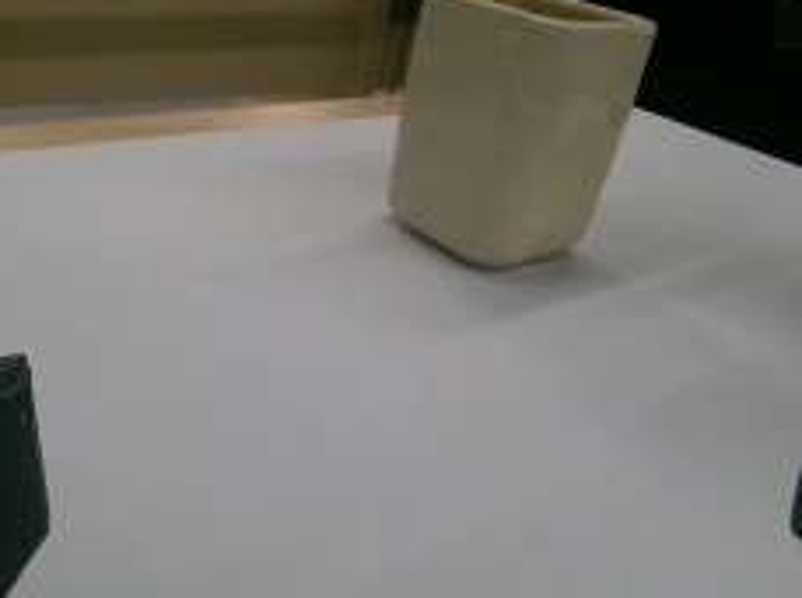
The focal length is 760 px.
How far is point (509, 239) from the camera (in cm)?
33.9
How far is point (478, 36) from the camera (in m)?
0.308
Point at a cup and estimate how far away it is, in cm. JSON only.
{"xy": [527, 57], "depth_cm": 29.6}
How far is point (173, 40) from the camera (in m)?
1.642
